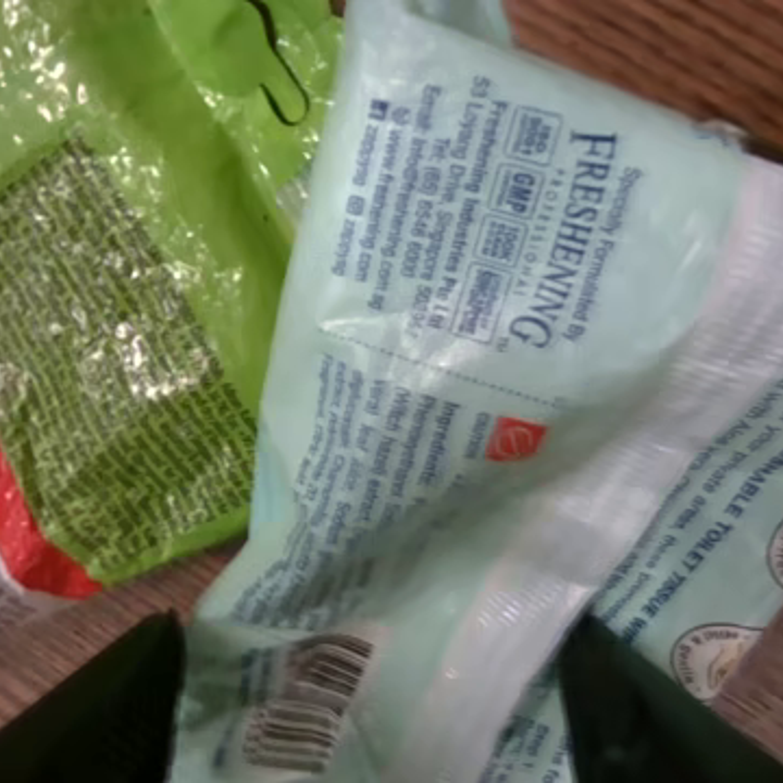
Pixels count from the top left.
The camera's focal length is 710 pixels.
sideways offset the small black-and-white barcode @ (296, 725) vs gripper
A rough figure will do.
1 centimetre to the left

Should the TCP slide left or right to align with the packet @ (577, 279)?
right

